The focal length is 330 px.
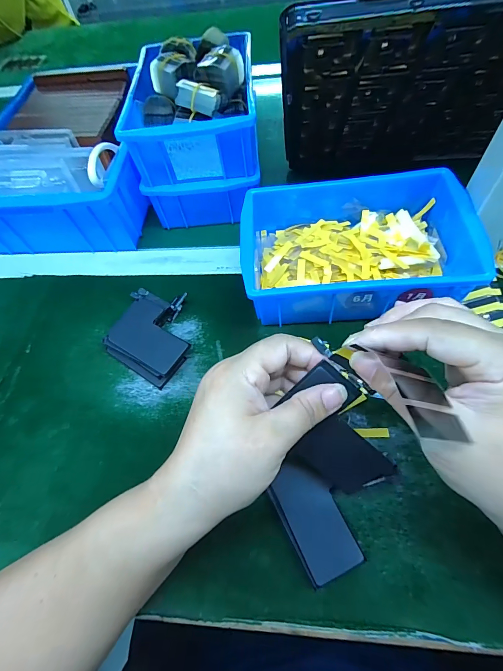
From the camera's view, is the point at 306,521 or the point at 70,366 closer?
the point at 306,521

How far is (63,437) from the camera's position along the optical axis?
0.29m

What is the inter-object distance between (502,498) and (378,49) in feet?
0.97

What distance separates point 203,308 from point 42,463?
199 millimetres

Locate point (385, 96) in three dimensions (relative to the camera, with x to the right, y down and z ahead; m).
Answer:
(0.121, -0.217, 0.301)

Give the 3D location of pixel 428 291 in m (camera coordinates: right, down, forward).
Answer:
(0.149, -0.037, 0.279)

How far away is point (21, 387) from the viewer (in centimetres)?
31.9

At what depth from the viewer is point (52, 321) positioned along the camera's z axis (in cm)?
35.6

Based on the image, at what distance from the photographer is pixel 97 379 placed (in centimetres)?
31.6

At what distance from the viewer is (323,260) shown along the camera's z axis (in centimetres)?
32.3

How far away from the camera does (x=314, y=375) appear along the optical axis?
0.633 feet

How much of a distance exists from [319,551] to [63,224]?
39.3 cm

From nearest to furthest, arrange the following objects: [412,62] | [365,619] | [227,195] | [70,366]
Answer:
[365,619], [412,62], [70,366], [227,195]

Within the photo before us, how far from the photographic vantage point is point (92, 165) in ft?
1.22

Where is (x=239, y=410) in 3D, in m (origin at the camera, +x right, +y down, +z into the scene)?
(-0.006, 0.038, 0.168)

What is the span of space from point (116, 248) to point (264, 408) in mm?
309

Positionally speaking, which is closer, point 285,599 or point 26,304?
point 285,599

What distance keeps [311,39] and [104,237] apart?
0.27 m

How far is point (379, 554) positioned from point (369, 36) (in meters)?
0.36

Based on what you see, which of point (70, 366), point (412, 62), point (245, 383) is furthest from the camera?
point (70, 366)

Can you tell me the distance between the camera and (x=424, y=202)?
0.34 metres

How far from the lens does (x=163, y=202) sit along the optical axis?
379 millimetres

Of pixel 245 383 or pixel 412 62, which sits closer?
pixel 245 383
